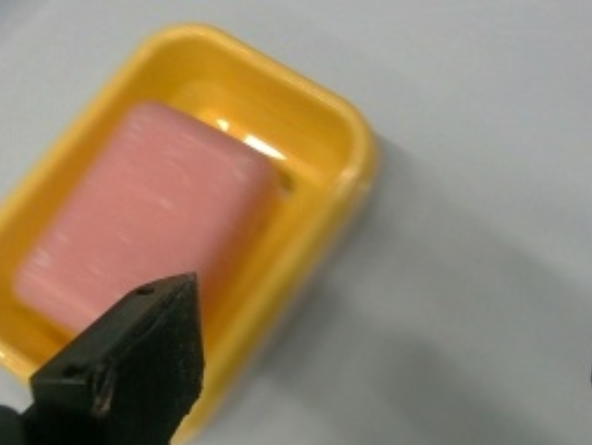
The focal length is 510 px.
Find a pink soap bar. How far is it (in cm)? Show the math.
Location: (157, 218)
Opposite edges: (76, 188), (220, 275)
Span in pixels = √((220 - 76)² + (275 - 188)²) = 168 px
True span ≈ 5.2 cm
Distance from the camera = focal length · true span / span in pixels = 510 · 5.2 / 168 = 15.8 cm
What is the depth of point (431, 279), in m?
0.189
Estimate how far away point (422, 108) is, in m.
0.208
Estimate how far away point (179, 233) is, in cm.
15.1
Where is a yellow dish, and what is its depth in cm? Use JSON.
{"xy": [195, 71], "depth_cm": 18.7}
